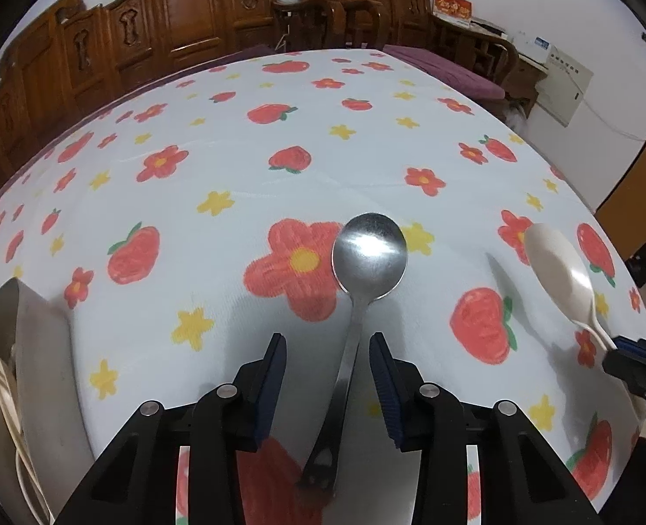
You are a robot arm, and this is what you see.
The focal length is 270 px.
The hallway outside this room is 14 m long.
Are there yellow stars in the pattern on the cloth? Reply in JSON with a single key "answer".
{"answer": "yes"}

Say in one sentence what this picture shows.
A robot gripper's black jaws reach over a table covered with a strawberry-and-flower patterned cloth, with a metal spoon lying between them.

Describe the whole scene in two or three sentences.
A white cloth printed with red fruit, red flowers and yellow shapes covers a large surface, and a spoon rests on it near the black gripper jaws. Carved dark wooden furniture stands along the far side, some of it with purple cushions. A pale wall with a panel and a cable is at the upper right.

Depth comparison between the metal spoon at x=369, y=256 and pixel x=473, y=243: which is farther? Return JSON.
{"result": "pixel x=473, y=243"}

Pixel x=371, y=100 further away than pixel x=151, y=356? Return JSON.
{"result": true}

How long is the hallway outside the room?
14 m

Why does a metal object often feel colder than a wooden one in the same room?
Metal conducts heat away from your skin faster than wood does.

